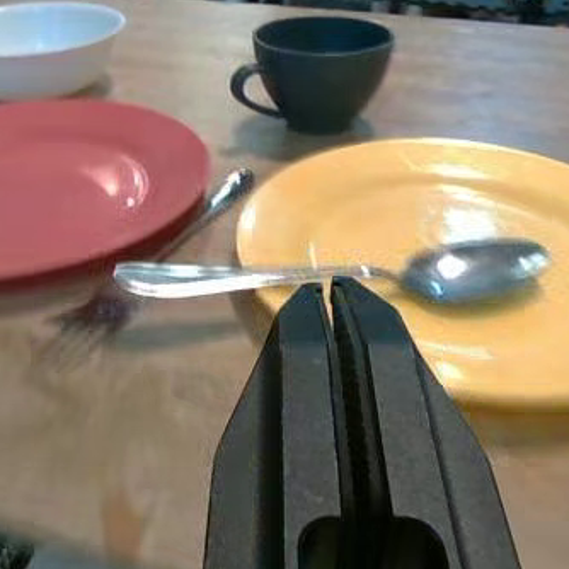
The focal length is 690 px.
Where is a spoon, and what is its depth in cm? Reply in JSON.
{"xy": [488, 268], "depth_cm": 30.0}
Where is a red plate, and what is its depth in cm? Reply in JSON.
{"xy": [26, 188], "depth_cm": 40.9}
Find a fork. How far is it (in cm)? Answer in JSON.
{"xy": [109, 307], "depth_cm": 31.2}
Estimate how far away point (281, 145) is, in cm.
47.1
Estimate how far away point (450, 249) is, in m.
0.311
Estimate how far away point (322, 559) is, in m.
0.065
